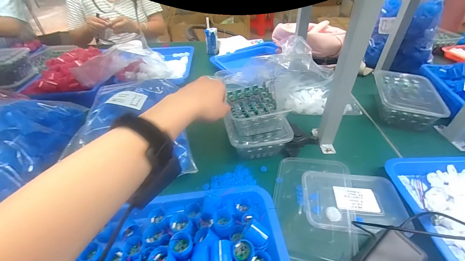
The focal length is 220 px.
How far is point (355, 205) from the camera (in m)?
0.392
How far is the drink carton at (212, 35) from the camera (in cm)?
96.4
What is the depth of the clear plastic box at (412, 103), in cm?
58.9
